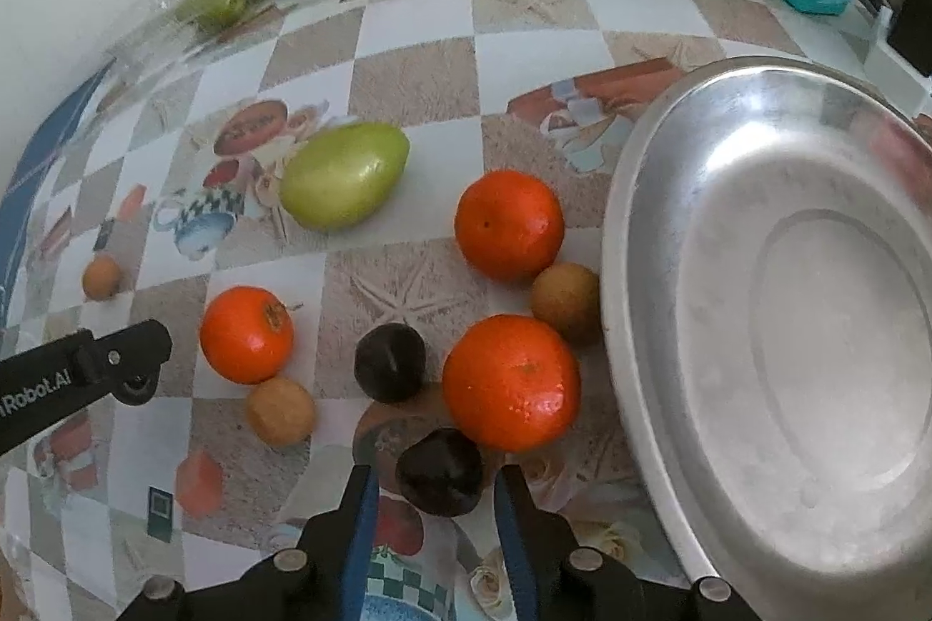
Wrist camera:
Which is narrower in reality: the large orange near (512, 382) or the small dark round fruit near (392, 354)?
the small dark round fruit
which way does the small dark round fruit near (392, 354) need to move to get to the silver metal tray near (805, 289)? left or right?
right
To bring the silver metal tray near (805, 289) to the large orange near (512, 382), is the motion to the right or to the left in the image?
left
